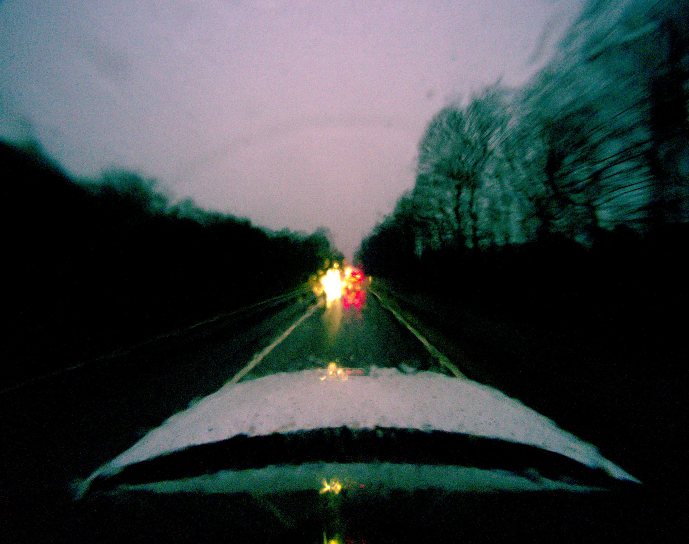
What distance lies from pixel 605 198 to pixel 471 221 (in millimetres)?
12764

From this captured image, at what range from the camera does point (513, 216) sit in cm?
1759

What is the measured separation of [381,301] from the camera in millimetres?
13873

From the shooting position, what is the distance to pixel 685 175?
13.4m

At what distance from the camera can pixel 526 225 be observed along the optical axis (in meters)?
13.8

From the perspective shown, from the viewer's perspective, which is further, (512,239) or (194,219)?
(194,219)

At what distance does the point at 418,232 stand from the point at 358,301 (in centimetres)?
945

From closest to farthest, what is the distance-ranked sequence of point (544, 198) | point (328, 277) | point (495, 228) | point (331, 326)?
point (331, 326) → point (544, 198) → point (495, 228) → point (328, 277)

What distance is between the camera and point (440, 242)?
27.5m

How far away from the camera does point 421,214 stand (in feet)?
79.3

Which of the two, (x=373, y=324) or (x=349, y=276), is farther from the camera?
(x=349, y=276)

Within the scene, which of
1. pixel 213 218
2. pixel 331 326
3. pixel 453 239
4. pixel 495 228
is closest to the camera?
pixel 331 326

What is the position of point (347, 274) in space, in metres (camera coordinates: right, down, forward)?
(-0.23, 0.40, 25.11)

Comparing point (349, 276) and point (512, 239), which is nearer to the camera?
point (512, 239)

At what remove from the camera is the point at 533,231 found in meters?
13.8

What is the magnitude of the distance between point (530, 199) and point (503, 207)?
6.68 m

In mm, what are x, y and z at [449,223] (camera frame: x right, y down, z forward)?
(9179, -4284, 23615)

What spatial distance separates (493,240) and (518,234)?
12.3ft

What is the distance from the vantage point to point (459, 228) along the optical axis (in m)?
22.6

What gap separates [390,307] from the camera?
11328 mm

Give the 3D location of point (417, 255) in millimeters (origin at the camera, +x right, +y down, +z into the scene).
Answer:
(9754, -2139, 37022)

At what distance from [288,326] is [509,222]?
19.2m

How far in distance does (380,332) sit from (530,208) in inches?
451
